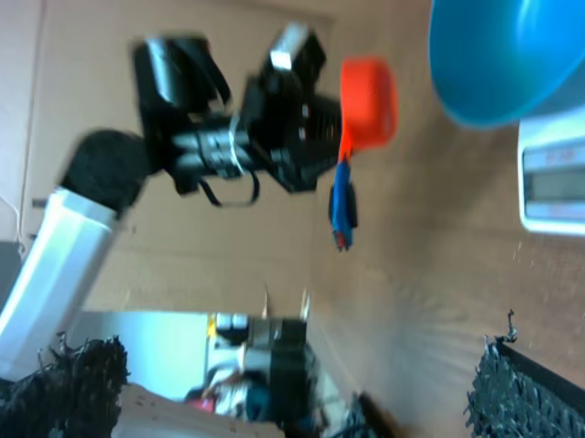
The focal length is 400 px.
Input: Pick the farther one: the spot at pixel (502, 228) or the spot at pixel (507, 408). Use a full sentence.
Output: Comparing the spot at pixel (502, 228) with the spot at pixel (507, 408), the object at greater depth is the spot at pixel (502, 228).
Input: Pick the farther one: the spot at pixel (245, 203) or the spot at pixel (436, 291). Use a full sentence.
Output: Comparing the spot at pixel (245, 203) with the spot at pixel (436, 291), the object at greater depth is the spot at pixel (245, 203).
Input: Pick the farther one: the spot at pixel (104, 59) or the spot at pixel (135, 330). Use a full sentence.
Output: Comparing the spot at pixel (104, 59) with the spot at pixel (135, 330), the object at greater depth is the spot at pixel (135, 330).
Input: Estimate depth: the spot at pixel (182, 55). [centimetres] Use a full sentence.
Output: From the lens, the spot at pixel (182, 55) is about 32.2 cm away.
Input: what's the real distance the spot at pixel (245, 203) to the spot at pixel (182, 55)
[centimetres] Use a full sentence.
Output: A straight line from the spot at pixel (245, 203) to the spot at pixel (182, 55) would be 60.8 cm long.
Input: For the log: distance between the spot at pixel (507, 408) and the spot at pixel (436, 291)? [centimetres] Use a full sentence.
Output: The estimated distance from the spot at pixel (436, 291) to the spot at pixel (507, 408) is 36.5 cm.
